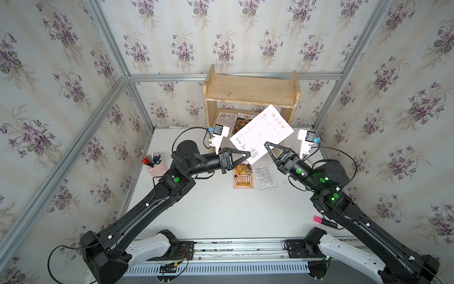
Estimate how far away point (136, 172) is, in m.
1.05
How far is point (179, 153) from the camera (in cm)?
45.9
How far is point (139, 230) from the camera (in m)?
0.43
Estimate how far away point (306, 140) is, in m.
0.51
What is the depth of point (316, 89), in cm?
106.2
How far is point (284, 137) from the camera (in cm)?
54.1
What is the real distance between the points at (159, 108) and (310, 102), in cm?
99.5
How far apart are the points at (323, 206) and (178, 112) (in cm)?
99.1
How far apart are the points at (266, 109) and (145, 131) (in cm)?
96.5
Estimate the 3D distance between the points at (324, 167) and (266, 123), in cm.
20.3
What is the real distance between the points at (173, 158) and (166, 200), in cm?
11.2
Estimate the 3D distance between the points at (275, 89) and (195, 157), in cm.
52.8
